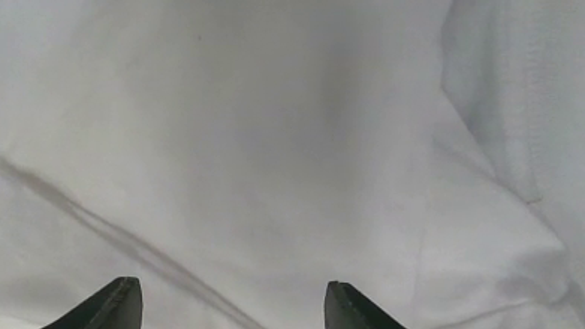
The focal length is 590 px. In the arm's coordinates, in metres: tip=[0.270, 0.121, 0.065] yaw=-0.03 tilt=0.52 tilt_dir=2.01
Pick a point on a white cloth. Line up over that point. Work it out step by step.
White cloth: pixel (240, 88)
Going straight down, the gripper lands at: (271, 215)
Gap right in the picture ≈ -0.011 m
Gap up in the picture ≈ 0.042 m
Picture right, in the arm's axes = (cos(yaw), sin(yaw)) = (cos(-0.03), sin(-0.03)) = (1.000, -0.030)
Picture up, in the arm's axes = (-sin(yaw), cos(yaw)) = (0.030, 1.000)
Move = gap right × picture right + gap up × picture up = -0.011 × (1.000, -0.030) + 0.042 × (0.030, 1.000) = (-0.010, 0.042) m
Goal = tip + move = (0.270, 0.121) + (-0.010, 0.042) = (0.260, 0.163) m
Length of the move = √((-0.010)² + 0.042²) = 0.043 m
Lined up already (within 0.02 m)? 0.043 ≥ 0.02, so no
